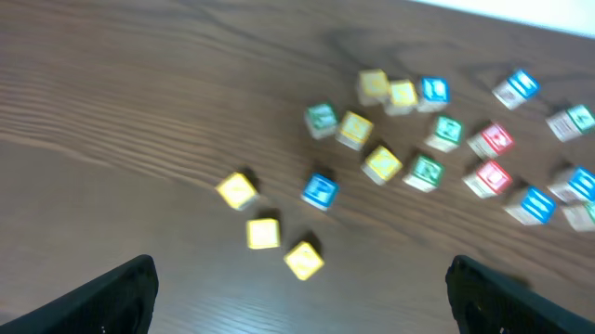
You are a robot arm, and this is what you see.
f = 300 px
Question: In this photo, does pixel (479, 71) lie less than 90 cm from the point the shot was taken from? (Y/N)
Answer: Y.

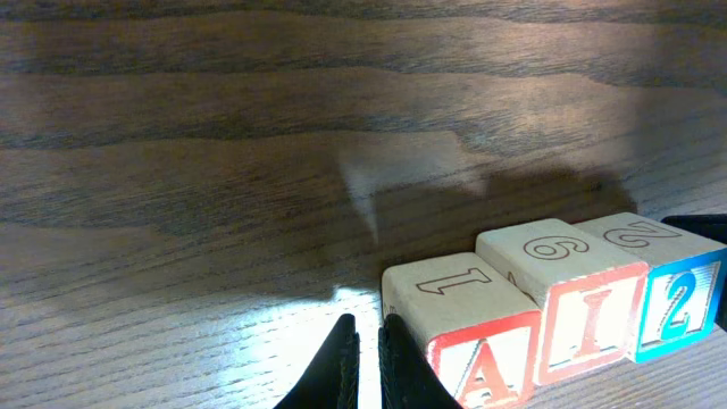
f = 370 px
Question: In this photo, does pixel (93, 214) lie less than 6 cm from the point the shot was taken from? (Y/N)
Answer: N.

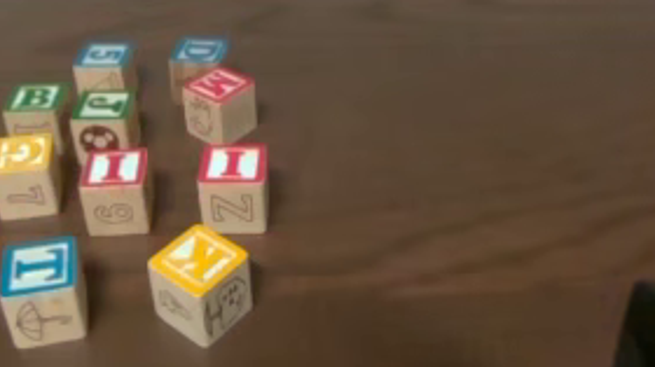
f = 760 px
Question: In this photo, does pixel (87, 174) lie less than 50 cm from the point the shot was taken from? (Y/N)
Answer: Y.

